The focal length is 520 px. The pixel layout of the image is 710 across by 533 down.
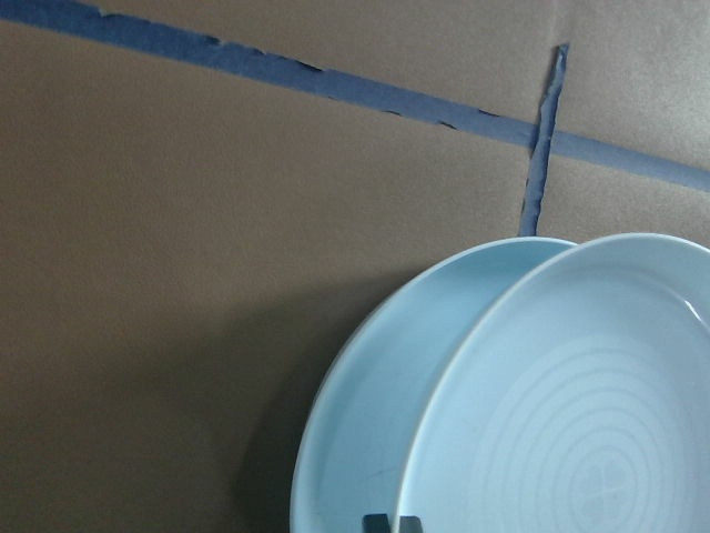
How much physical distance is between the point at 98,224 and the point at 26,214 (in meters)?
0.018

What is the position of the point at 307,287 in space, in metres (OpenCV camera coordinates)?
(-0.016, 0.004, 0.182)

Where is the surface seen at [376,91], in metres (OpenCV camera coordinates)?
(0.008, -0.064, 0.182)

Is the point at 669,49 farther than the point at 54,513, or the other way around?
the point at 669,49

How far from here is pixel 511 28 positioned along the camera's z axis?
0.200 m

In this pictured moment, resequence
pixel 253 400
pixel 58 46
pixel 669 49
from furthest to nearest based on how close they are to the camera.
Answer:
pixel 669 49 → pixel 253 400 → pixel 58 46

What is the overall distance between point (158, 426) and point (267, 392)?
0.121ft

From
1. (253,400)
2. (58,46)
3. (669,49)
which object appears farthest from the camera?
(669,49)

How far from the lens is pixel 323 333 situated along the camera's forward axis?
18.7 centimetres

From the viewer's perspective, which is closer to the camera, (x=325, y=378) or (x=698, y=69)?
(x=325, y=378)

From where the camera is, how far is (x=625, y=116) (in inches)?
9.04

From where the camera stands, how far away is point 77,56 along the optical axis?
14.7 centimetres

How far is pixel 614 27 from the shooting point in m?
0.220

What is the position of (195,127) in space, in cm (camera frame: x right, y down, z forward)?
(-4.9, -4.6, 16.1)

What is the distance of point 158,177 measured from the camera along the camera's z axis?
0.159 meters

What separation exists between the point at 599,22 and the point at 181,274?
195 millimetres

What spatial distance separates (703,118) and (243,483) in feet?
0.862

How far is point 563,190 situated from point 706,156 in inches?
3.61

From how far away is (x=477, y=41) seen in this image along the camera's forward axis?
0.195 m

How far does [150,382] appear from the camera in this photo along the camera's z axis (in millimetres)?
166

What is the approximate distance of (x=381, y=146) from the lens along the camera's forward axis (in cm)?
18.6

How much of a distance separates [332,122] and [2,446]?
0.467ft

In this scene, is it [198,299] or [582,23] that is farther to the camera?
[582,23]
